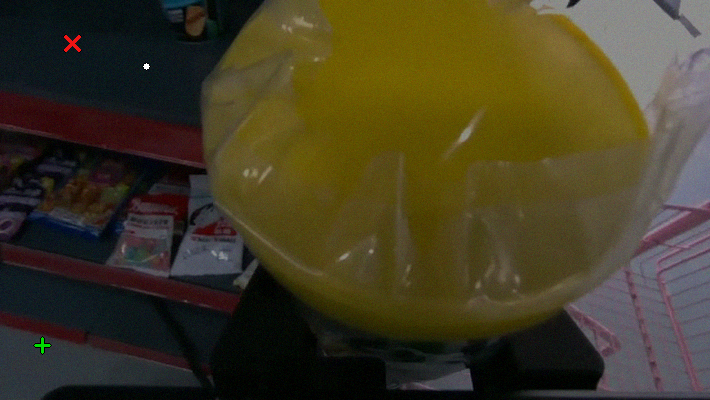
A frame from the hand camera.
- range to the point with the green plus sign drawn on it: 1041 millimeters
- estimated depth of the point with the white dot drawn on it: 436 millimeters
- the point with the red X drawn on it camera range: 461 millimeters
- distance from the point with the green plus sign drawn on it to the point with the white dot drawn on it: 1049 millimeters
